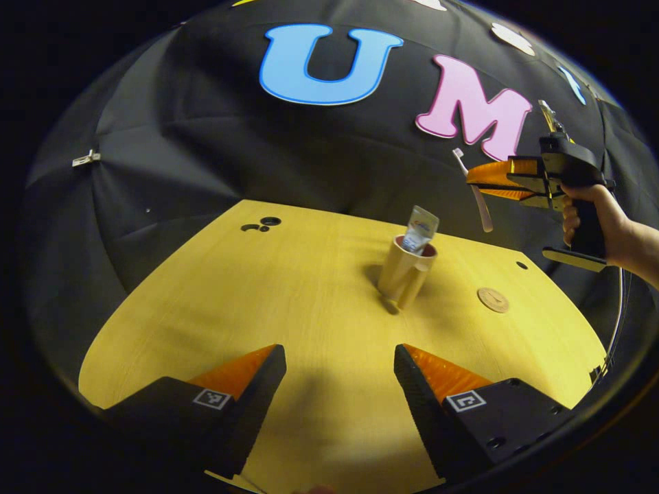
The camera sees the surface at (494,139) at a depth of 41 centimeters.
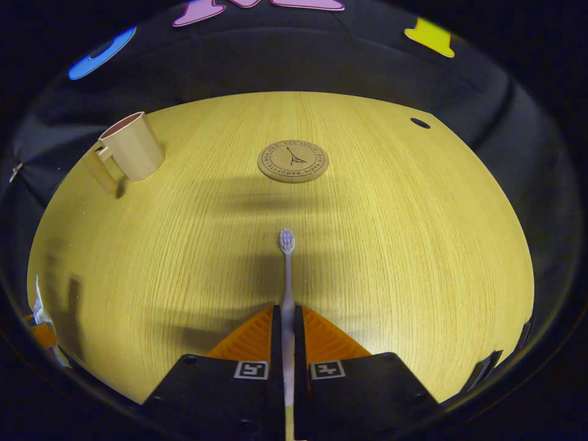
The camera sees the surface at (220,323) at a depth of 13 centimeters.
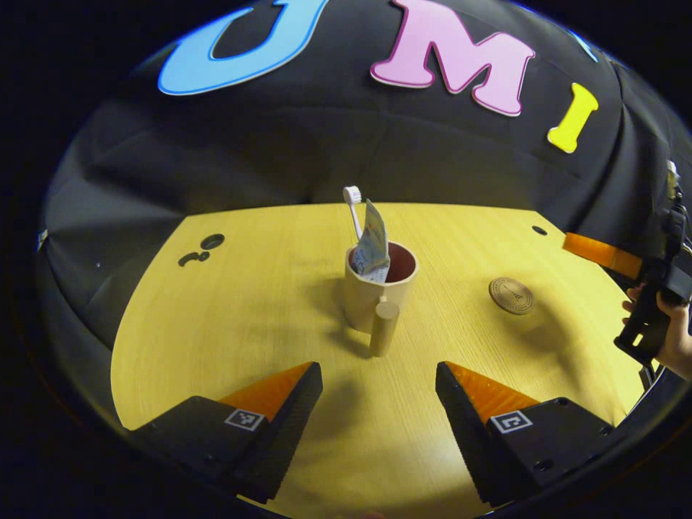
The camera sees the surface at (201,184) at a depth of 42 centimeters.
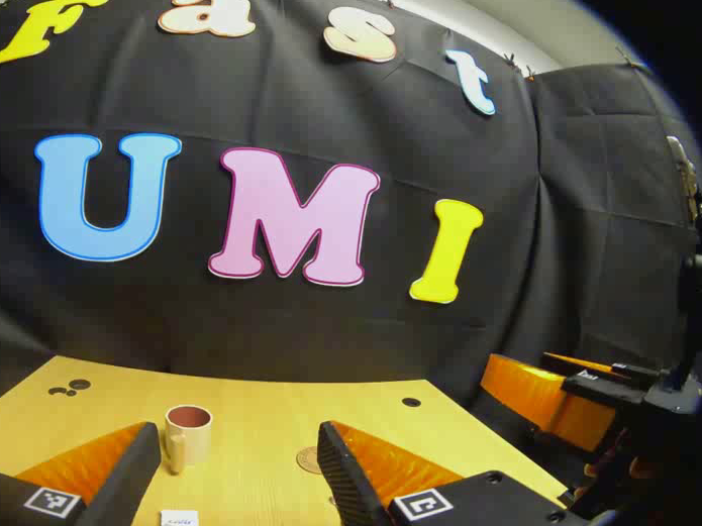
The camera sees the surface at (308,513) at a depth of 35 centimeters.
